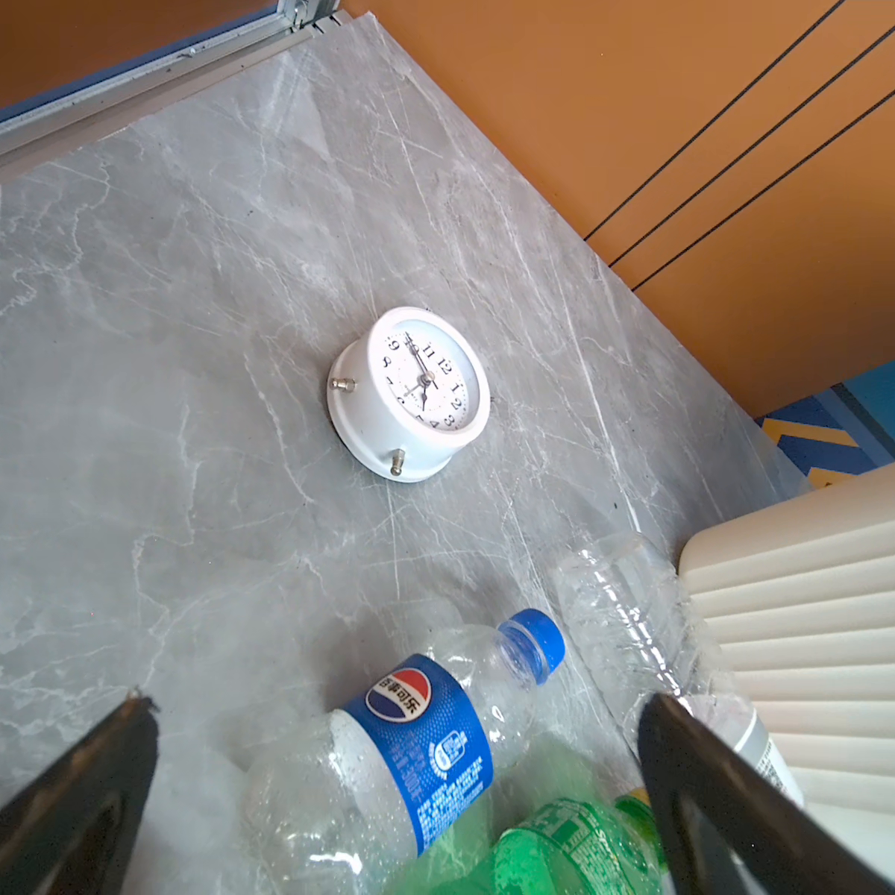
Judging by the photo, is the white alarm clock at (411, 392) more to the left or more to the right than the green bottle at (569, 845)?
left
Advancing 3 centimetres: do the gripper fingertips pass the green bottle at (569, 845)? Yes or no?
No.
Considering only the image's vertical axis, to reach the white alarm clock at (411, 392), which way does the green bottle at (569, 845) need to move?
up
